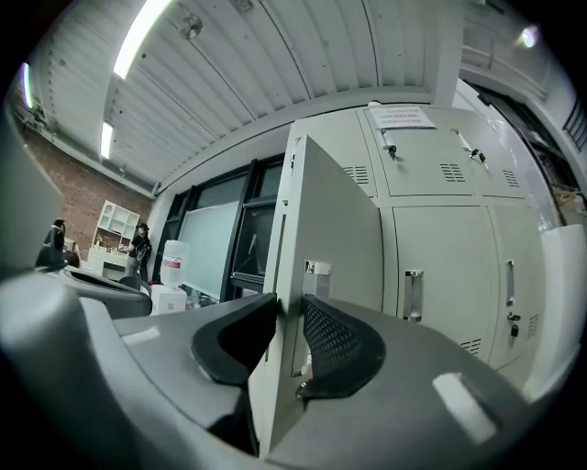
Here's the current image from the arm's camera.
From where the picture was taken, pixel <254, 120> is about 1.46 metres away.
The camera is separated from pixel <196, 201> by 2.45 metres.
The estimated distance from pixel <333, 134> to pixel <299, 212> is 0.46 metres.
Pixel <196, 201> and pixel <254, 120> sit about 1.94 metres from each other.
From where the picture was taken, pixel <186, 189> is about 2.63 metres away.
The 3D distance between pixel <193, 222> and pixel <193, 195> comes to 0.75 metres.
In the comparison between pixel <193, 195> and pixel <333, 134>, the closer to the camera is pixel <333, 134>.
